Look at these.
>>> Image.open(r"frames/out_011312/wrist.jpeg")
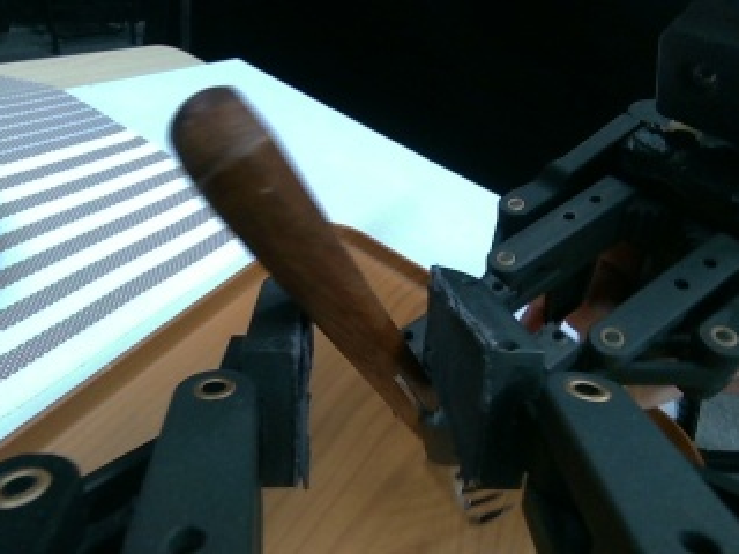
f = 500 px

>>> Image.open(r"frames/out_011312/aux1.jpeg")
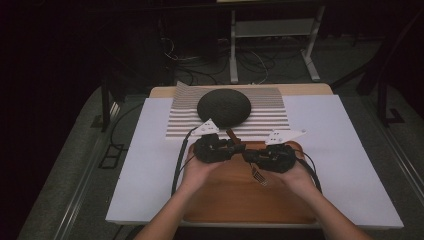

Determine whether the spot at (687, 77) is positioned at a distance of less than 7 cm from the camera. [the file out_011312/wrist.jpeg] no
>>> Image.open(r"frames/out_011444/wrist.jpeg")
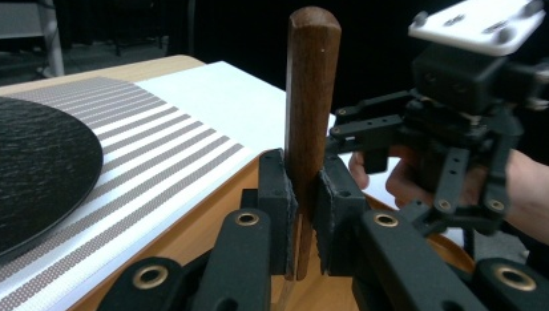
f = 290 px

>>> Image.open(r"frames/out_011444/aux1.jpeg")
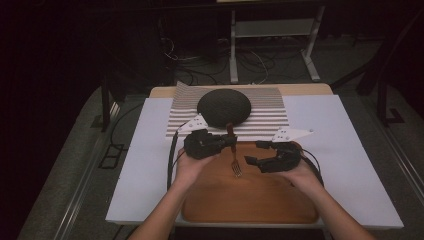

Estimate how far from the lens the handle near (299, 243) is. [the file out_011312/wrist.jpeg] 7.7 cm
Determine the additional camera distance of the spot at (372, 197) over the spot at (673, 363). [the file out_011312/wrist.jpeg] 29.2 cm
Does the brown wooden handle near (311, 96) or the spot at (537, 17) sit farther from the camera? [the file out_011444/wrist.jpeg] the spot at (537, 17)
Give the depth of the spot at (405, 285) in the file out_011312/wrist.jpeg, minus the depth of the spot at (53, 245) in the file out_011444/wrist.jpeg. 11.9 cm
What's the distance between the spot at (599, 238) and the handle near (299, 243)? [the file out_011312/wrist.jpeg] 11.2 cm
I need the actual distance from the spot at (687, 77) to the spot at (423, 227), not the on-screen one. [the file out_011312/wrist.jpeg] 26.4 cm
